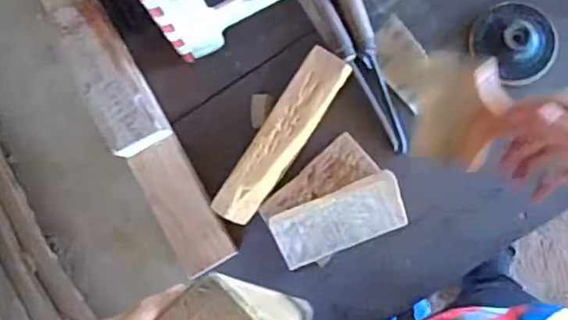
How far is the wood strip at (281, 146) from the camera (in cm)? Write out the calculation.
Opposite edges: (335, 54), (227, 221)
Real size ≈ 21.8 cm
Apparent size = √((335 − 227)² + (221 − 54)²) = 199 px
Focal length ≈ 610 px
Distance from the camera = focal length × real size / apparent size = 610 × 21.8 / 199 = 66.8 cm
